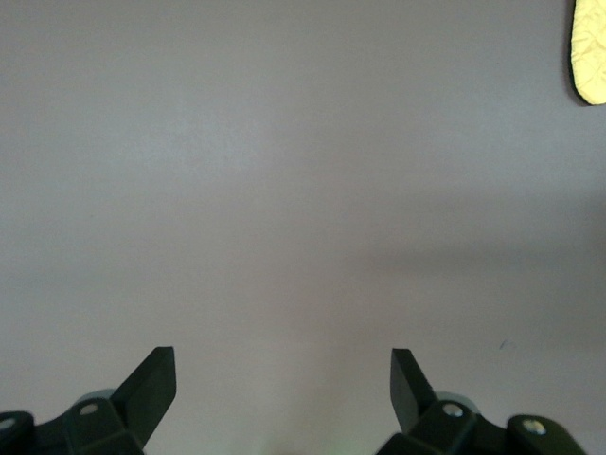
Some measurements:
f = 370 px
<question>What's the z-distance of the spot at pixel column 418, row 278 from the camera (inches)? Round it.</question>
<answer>25 in</answer>
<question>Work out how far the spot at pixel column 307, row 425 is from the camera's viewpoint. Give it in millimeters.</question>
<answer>687 mm</answer>
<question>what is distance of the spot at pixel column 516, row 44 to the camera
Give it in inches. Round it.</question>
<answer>22 in</answer>
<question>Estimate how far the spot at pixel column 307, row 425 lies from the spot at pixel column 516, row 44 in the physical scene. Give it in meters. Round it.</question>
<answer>0.74 m</answer>
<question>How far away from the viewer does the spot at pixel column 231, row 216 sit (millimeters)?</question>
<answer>624 mm</answer>
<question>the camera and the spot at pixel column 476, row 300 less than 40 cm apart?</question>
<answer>no</answer>
